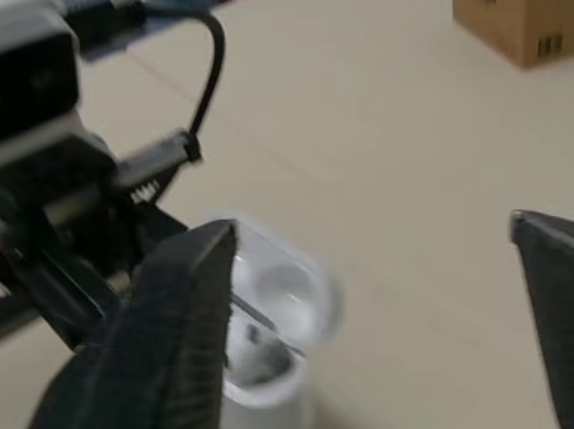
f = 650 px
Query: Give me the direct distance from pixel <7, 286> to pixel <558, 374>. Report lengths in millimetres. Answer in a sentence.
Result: In the real scene, pixel <7, 286> and pixel <558, 374> are separated by 207 mm, point to point.
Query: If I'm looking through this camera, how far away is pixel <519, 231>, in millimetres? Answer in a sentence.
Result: The camera sees pixel <519, 231> at a depth of 101 mm.
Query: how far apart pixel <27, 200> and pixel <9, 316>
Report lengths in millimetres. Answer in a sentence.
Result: As the crow flies, pixel <27, 200> to pixel <9, 316> is 46 mm.
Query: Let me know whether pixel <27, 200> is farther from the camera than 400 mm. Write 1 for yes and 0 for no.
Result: 0
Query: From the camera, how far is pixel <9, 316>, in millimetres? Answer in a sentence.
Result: The depth at pixel <9, 316> is 236 mm.
